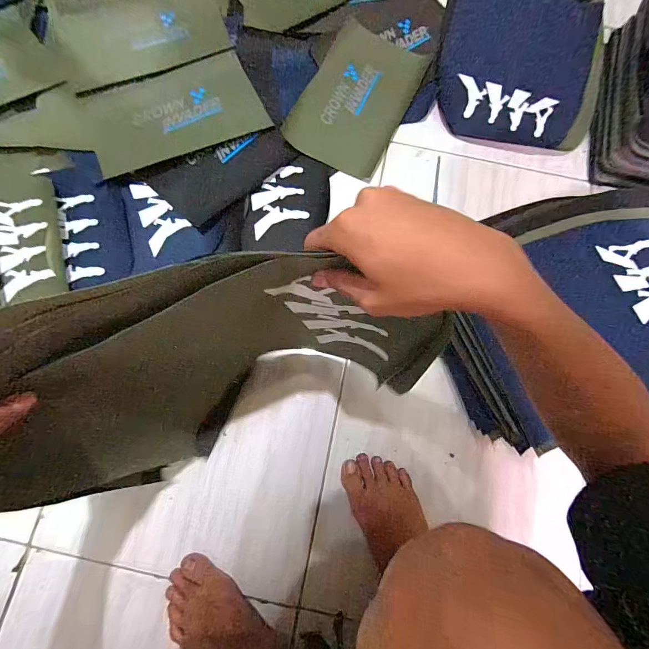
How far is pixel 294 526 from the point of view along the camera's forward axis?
1.705 feet

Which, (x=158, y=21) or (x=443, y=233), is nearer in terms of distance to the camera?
(x=443, y=233)

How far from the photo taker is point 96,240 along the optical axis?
610 mm

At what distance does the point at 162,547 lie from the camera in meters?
0.499

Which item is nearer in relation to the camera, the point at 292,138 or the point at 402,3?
the point at 292,138

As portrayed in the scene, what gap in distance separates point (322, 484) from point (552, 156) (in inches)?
28.21

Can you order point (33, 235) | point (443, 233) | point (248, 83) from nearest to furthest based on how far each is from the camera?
1. point (443, 233)
2. point (33, 235)
3. point (248, 83)

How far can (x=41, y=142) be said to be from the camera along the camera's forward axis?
0.626 m

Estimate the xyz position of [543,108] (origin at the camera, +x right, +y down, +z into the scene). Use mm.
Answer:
(426, -418, 687)

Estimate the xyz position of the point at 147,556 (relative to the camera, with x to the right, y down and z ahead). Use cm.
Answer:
(-24.8, 32.5, 49.6)

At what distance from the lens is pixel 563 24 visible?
0.710 meters

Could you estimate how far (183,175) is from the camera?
2.074 ft

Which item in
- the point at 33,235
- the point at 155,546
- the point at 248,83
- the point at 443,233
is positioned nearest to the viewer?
the point at 443,233

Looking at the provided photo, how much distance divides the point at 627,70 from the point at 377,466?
803 mm

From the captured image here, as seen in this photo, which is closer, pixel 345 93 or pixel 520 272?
pixel 520 272

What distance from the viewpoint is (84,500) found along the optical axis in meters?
0.500

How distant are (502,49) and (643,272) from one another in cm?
50.4

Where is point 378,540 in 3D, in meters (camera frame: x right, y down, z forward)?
(0.076, 0.301, 0.495)

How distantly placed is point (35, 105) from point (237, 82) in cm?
36.9

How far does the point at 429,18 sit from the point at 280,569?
1032 mm

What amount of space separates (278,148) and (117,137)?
28.7 centimetres

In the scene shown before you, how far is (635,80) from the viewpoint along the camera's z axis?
0.605m

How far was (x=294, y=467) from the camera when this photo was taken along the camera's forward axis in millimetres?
543
